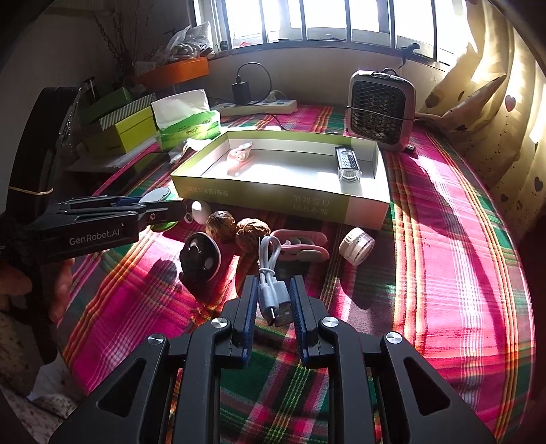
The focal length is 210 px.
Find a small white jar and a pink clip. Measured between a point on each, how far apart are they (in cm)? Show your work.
Small white jar: at (357, 244), depth ≈ 15.2 cm
Pink clip: at (300, 246), depth ≈ 16.4 cm
Gap in the image plane ≈ 4.3 cm
Depth gap = 16.4 - 15.2 = 1.2 cm
Distance = √(gap in the image plane² + depth gap²) = √(4.3² + 1.2²) = 4.5 cm
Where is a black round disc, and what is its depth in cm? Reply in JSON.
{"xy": [200, 258], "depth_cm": 16.6}
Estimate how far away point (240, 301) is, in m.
0.094
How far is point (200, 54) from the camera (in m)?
0.523
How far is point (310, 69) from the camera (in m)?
0.512
